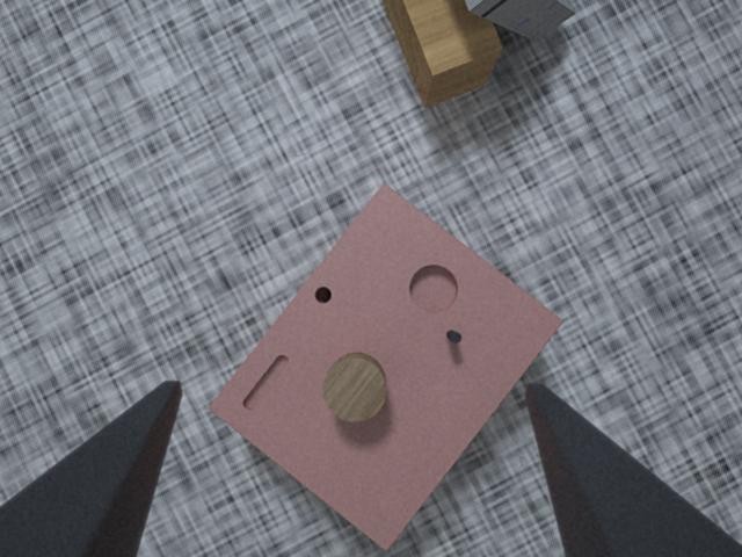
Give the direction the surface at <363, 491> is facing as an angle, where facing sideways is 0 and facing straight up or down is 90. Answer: 90°
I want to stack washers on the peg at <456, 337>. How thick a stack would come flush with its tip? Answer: 0.014 m
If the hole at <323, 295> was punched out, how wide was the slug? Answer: 0.008 m
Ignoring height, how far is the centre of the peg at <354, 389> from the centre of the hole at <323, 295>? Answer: 0.041 m
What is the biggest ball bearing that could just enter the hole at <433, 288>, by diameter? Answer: 0.022 m
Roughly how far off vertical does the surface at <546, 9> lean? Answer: 0°
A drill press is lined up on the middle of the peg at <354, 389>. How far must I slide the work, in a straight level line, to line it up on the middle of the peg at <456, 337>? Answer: 0.047 m
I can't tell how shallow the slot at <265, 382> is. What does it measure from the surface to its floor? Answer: 0.004 m
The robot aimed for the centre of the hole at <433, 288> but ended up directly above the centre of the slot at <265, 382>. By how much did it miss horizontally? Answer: 0.086 m
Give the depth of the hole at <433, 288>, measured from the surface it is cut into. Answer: 0.006 m
